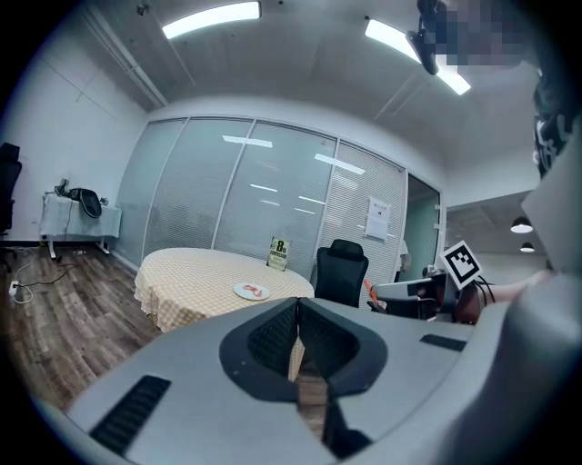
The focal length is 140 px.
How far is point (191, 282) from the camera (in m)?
0.452
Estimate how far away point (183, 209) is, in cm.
134.6
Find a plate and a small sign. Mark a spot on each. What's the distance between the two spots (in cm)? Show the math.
Plate: at (252, 290), depth ~ 55.7 cm
Small sign: at (277, 255), depth ~ 107.6 cm
Difference across the image ~ 8.5 cm
Depth difference = 107.6 - 55.7 = 51.9 cm
Total distance = sqrt(difference across the image**2 + depth difference**2) = sqrt(8.5**2 + 51.9**2) = 52.6 cm
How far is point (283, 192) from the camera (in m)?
1.443
